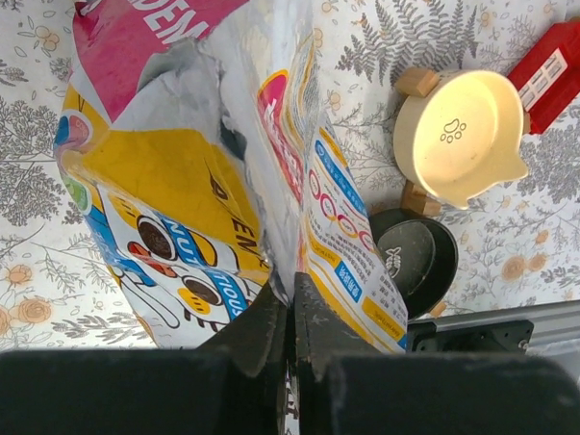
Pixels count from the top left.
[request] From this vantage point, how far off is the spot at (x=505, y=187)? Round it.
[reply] 50 centimeters.
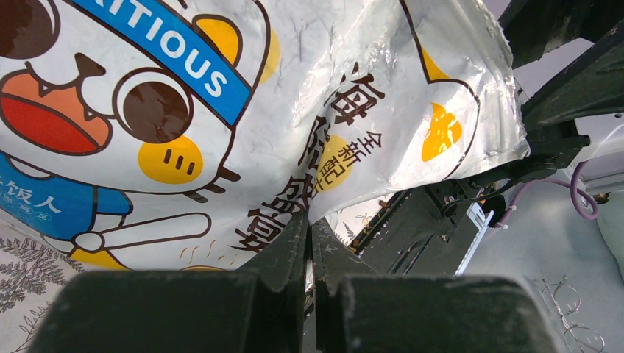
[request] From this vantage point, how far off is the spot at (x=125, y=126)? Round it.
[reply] 11 centimeters.
